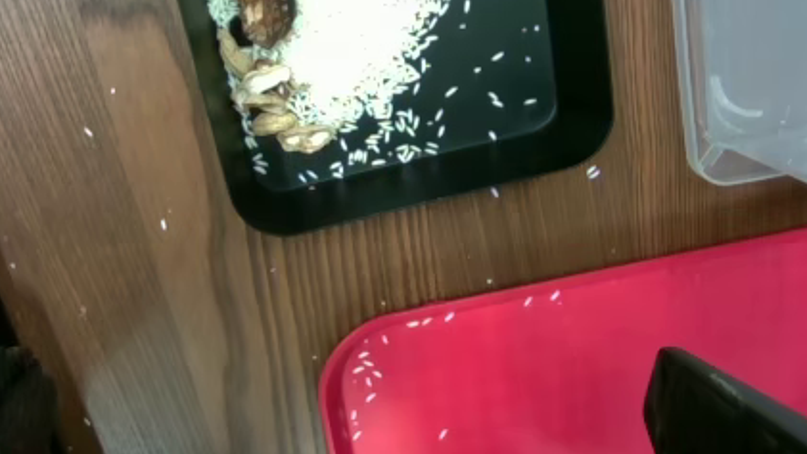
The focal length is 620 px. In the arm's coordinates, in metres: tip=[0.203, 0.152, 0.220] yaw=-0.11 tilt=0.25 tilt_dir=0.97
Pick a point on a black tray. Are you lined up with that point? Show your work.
Black tray: pixel (551, 136)
Going straight down, the gripper lands at: (295, 121)
Error right in the picture ≈ 0.139 m
Error up in the picture ≈ -0.011 m
Picture right, in the arm's axes = (cos(yaw), sin(yaw)) = (cos(-0.11), sin(-0.11)) = (0.994, -0.110)
Picture up, in the arm's axes = (-sin(yaw), cos(yaw)) = (0.110, 0.994)
Move = error right × picture right + error up × picture up = 0.139 × (0.994, -0.110) + (-0.011) × (0.110, 0.994) = (0.137, -0.026) m
Target = tip + move = (0.203, 0.152) + (0.137, -0.026) = (0.340, 0.126) m
Distance to move = √(0.137² + (-0.026)²) = 0.139 m
Lined up (within 0.02 m)? 0.139 ≥ 0.02, so no
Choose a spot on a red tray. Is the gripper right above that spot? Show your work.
Red tray: pixel (484, 389)
Going straight down, the gripper lands at: (295, 121)
Error right in the picture ≈ 0.113 m
Error up in the picture ≈ -0.170 m
Picture right, in the arm's axes = (cos(yaw), sin(yaw)) = (cos(-0.11), sin(-0.11)) = (0.994, -0.110)
Picture up, in the arm's axes = (-sin(yaw), cos(yaw)) = (0.110, 0.994)
Move = error right × picture right + error up × picture up = 0.113 × (0.994, -0.110) + (-0.170) × (0.110, 0.994) = (0.094, -0.181) m
Target = tip + move = (0.203, 0.152) + (0.094, -0.181) = (0.297, -0.029) m
Distance to move = √(0.094² + (-0.181)²) = 0.204 m
Lined up (within 0.02 m)? 0.204 ≥ 0.02, so no
